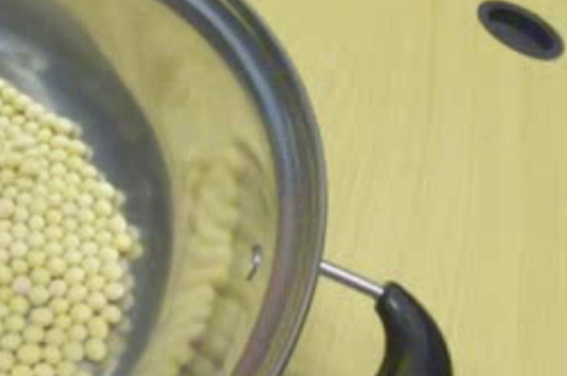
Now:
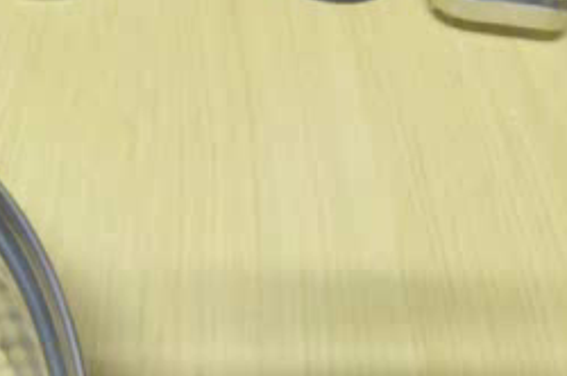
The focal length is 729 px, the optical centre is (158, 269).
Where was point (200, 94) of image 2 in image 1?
[390, 77]
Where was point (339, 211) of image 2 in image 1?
[477, 204]
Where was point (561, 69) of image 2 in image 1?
out of view
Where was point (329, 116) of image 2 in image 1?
[489, 132]
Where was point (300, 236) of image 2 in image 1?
[441, 211]
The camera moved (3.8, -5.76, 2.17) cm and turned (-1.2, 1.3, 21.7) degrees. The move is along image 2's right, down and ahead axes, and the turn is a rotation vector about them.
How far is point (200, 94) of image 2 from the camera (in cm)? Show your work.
In image 1: (390, 77)
Lens distortion: too large to triangulate
Depth: about 30.3 cm
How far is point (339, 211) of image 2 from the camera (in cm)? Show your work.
In image 1: (477, 204)
Lens distortion: too large to triangulate
Depth: about 26.1 cm
